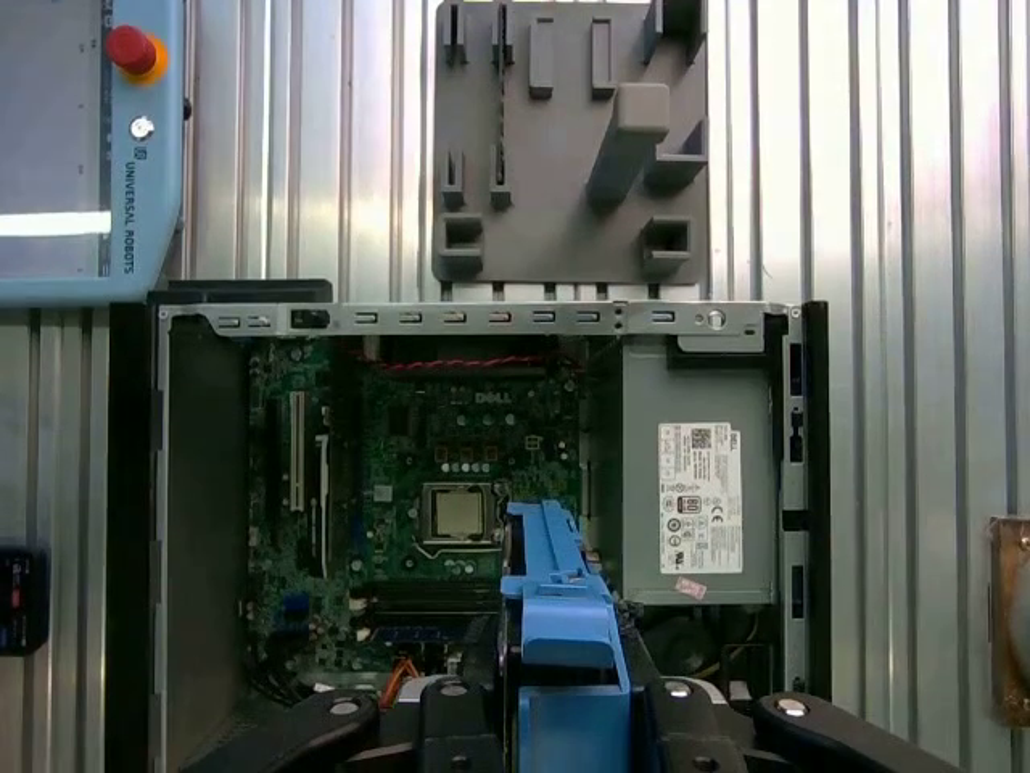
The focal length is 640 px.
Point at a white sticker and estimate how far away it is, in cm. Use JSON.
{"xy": [700, 493], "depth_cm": 33.0}
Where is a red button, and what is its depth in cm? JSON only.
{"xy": [129, 49], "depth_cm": 42.9}
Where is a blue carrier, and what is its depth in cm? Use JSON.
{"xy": [556, 604], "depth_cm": 14.0}
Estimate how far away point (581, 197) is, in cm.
48.4
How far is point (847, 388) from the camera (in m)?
0.487
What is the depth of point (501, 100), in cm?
48.2
